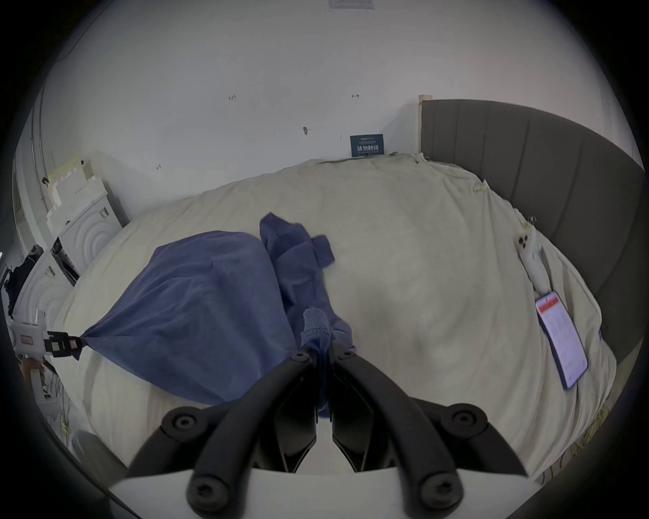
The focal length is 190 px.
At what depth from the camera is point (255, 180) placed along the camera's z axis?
0.804 metres

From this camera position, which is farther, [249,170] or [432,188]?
[249,170]

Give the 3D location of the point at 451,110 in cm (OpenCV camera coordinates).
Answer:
(46.1, -54.5, 45.8)

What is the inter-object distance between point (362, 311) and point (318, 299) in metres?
0.061

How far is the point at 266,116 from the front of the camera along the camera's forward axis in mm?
763

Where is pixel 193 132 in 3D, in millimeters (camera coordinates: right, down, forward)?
(-737, -717, 753)

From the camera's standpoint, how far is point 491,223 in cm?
30.3

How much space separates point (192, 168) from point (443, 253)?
50.47 inches

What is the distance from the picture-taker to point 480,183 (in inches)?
16.23

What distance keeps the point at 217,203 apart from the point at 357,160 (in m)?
0.644

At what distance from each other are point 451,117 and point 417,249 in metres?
0.615

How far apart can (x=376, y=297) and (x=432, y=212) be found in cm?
25.0

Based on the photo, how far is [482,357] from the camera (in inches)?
6.24

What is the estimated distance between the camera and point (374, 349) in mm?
203

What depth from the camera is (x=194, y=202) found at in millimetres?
764

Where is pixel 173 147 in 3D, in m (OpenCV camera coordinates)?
(-0.903, -0.676, 0.782)

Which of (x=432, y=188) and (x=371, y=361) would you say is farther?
(x=432, y=188)

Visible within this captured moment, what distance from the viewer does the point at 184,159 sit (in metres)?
0.848

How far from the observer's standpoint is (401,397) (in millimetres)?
54

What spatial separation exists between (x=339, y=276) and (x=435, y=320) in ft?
0.498

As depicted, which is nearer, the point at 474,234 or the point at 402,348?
the point at 402,348

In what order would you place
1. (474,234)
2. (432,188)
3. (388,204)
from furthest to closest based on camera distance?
(432,188)
(388,204)
(474,234)

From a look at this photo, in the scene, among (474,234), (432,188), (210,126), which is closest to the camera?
(474,234)
